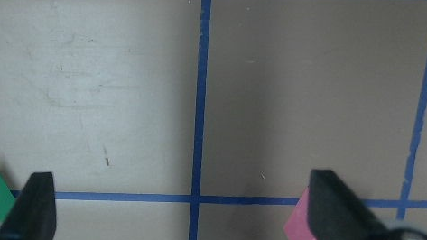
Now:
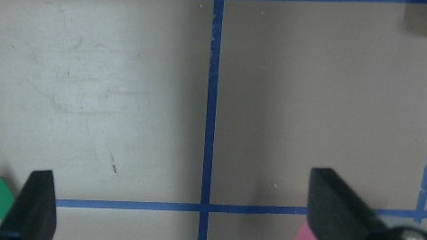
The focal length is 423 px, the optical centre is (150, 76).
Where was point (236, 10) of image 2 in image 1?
[224, 5]
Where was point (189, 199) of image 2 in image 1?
[180, 191]
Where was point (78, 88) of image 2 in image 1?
[71, 83]
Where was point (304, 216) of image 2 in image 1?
[294, 208]
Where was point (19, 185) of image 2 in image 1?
[14, 179]
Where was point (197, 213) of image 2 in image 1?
[188, 204]
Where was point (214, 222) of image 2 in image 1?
[204, 213]
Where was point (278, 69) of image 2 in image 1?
[265, 63]
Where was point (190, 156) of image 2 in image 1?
[180, 148]
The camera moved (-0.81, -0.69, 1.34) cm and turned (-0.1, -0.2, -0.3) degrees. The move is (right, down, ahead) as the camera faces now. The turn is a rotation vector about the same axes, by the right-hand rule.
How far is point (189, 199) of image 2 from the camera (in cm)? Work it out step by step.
In image 1: (180, 191)
Lens distortion: small
Without the rotation = (180, 191) rotated by (0.1, 0.2, 0.3) degrees = (181, 190)
Disparity in y = 190 - 199 = -9 px, too small to triangulate
Estimated depth: about 47.5 cm
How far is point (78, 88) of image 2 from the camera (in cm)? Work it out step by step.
In image 1: (71, 83)
Lens distortion: small
Without the rotation = (71, 83) rotated by (0.1, 0.2, 0.3) degrees = (72, 82)
Disparity in x = 72 - 78 = -6 px, too small to triangulate
Estimated depth: about 44.5 cm
